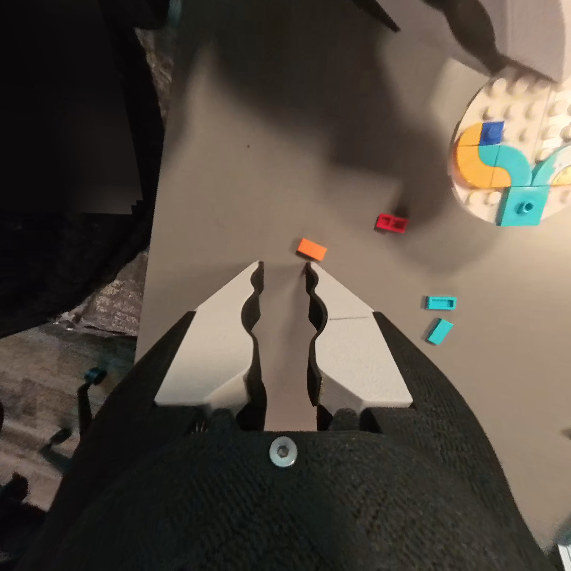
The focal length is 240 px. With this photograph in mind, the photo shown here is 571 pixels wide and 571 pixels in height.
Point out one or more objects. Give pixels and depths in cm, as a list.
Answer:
- round white plate [509, 124]: 9.5 cm
- orange tile [312, 247]: 14.9 cm

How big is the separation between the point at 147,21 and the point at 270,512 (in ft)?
0.541

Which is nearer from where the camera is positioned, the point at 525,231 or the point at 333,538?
the point at 333,538

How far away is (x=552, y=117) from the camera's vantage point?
9.4 cm

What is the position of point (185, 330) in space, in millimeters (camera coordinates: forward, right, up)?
(86, -36, -16)

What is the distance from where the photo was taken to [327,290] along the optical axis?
0.108 metres

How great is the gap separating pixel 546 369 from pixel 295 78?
236 mm

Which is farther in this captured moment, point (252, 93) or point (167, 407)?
point (252, 93)

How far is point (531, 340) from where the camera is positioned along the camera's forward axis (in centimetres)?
15.1

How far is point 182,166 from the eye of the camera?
6.00 inches

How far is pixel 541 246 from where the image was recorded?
0.140 metres

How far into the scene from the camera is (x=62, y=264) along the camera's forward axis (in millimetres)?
206

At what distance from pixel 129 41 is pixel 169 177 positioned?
0.139 m

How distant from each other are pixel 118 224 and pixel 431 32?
0.252 meters

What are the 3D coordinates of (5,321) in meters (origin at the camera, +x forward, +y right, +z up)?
(0.220, -0.258, -0.033)

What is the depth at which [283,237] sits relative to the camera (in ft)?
0.508

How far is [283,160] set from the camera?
14.5 centimetres

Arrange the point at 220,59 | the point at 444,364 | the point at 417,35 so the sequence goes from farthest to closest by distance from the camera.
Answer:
the point at 444,364, the point at 220,59, the point at 417,35
